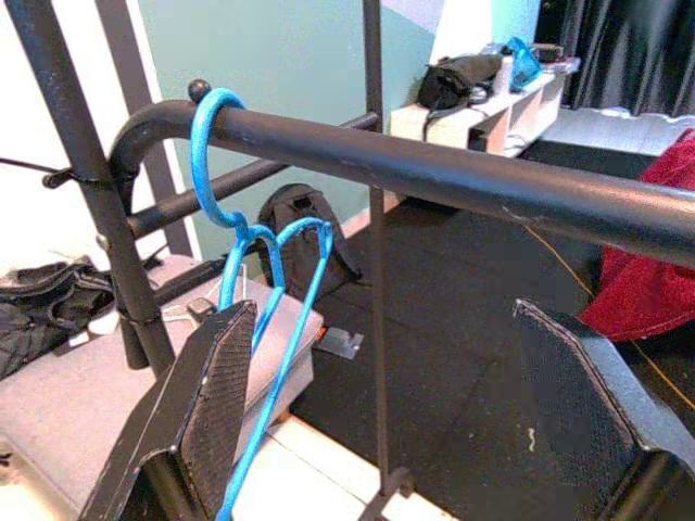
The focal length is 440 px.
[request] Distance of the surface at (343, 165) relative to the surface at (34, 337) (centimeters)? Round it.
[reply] 95
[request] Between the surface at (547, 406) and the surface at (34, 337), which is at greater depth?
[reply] surface at (34, 337)
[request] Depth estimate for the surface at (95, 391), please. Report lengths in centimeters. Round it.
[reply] 78
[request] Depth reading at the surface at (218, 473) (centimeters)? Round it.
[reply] 8
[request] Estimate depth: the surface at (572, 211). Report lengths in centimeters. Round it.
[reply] 12
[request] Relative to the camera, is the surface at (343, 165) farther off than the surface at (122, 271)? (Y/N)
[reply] N.
